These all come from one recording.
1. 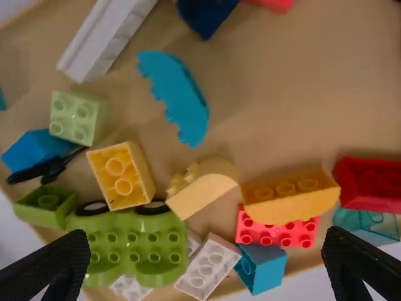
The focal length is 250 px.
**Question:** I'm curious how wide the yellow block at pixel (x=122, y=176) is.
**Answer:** 0.037m wide.

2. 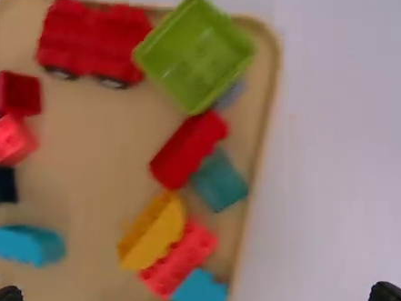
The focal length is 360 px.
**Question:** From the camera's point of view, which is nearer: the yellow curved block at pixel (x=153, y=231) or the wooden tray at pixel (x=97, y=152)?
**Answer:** The yellow curved block is in front.

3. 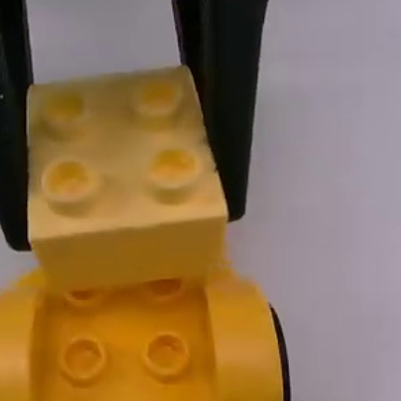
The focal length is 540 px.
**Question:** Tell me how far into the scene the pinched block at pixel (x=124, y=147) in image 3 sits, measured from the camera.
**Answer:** 0.093m from the camera.

